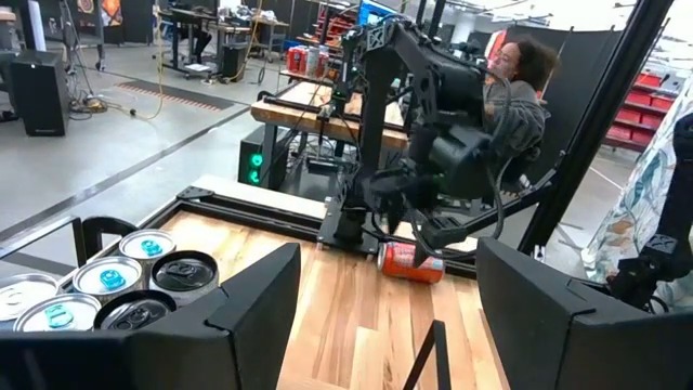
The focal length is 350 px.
Query: In this image, how far are the gripper's fingertips from the black can located at <143, 307>, in cm? A rough figure will do. Leave out the unit.
Result: 24
